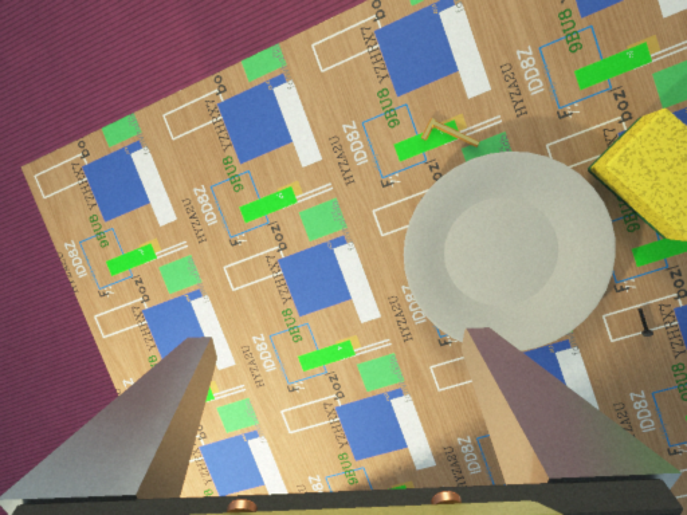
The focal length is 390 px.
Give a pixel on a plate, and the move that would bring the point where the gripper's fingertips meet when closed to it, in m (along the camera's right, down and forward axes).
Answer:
(510,248), offset (0.174, -0.035, 0.286)

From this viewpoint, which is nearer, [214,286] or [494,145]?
[494,145]

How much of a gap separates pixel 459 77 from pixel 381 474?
0.448 metres

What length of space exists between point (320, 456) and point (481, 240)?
0.315 meters

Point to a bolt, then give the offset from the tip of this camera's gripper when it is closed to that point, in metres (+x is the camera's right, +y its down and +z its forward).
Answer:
(644,325), offset (0.304, 0.042, 0.274)

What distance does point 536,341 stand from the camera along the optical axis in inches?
15.50

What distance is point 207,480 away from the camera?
19.46 inches

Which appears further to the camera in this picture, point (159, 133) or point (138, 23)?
point (138, 23)

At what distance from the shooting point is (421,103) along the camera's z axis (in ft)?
1.321

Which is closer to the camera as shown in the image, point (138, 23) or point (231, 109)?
point (231, 109)

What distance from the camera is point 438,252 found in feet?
1.353

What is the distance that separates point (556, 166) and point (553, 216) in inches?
2.00

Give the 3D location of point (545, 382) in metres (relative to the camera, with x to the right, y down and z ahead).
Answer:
(0.049, 0.030, 0.095)

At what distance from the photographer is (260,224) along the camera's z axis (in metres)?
0.443

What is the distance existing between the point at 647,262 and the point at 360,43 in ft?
1.200

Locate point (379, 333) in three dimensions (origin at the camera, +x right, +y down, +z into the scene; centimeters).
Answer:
(4.0, 8.5, 43.9)

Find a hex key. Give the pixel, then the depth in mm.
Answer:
(447, 130), 397 mm

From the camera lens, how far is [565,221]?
0.389 metres

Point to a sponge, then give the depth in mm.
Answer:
[650, 172], 347 mm

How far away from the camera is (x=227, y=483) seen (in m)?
0.491

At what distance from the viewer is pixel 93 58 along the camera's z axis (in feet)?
4.260
